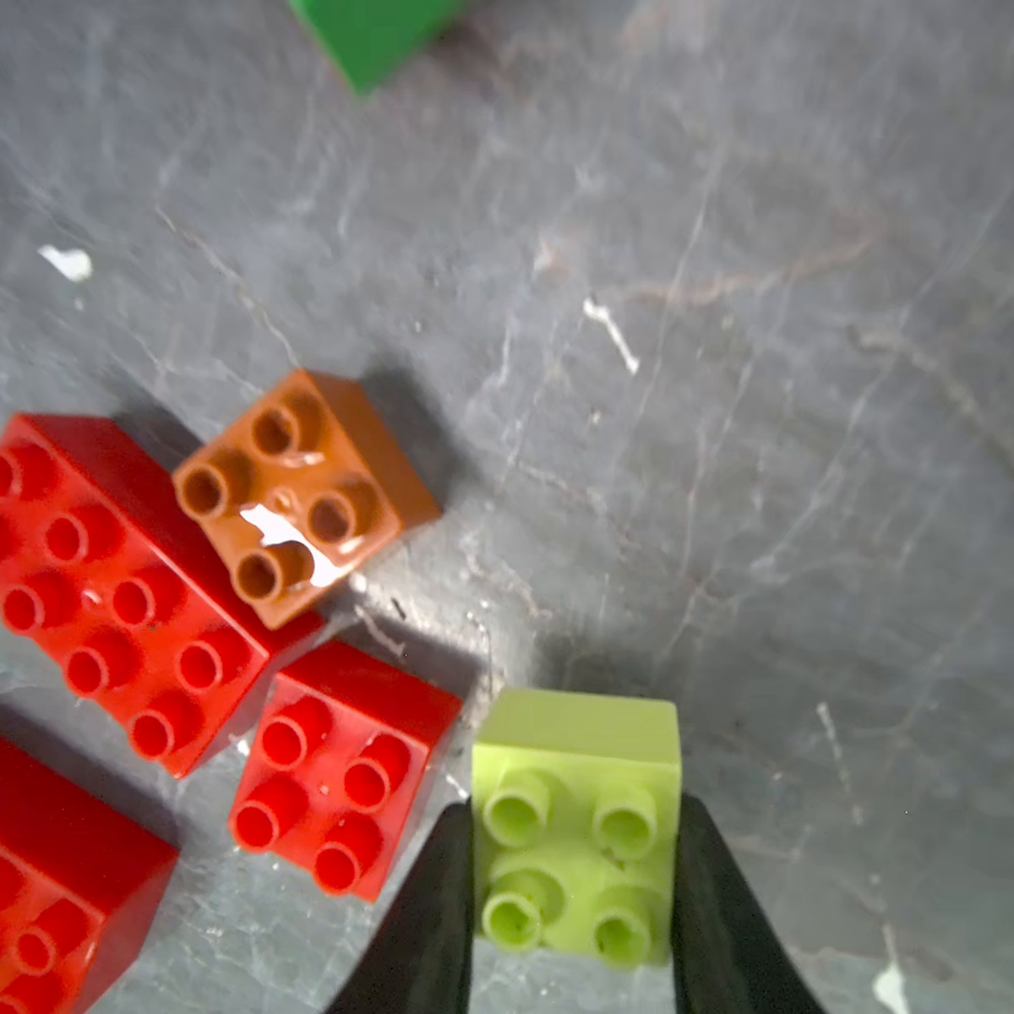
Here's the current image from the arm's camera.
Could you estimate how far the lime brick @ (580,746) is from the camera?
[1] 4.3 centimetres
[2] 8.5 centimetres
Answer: 2
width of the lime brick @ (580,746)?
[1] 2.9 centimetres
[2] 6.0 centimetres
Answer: 1
